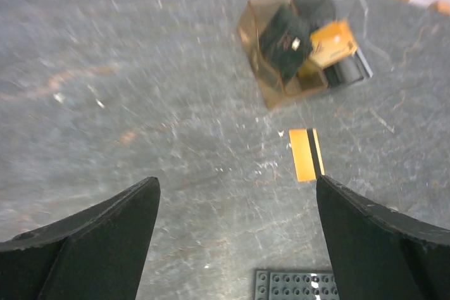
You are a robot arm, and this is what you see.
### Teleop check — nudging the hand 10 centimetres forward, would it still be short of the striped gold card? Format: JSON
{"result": true}

